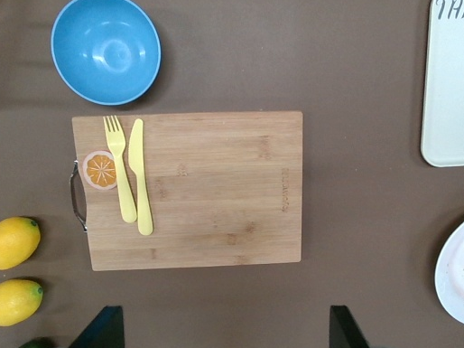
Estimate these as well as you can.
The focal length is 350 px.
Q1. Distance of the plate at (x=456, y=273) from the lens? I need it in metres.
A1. 0.591 metres, roughly.

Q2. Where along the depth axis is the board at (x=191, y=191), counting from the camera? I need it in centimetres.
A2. I'd estimate 52.7 centimetres.

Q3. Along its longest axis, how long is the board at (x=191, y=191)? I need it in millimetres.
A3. Roughly 350 millimetres at its longest.

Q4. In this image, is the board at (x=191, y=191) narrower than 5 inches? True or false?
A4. false

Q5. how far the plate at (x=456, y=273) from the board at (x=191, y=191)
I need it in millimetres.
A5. Looks like 466 millimetres.

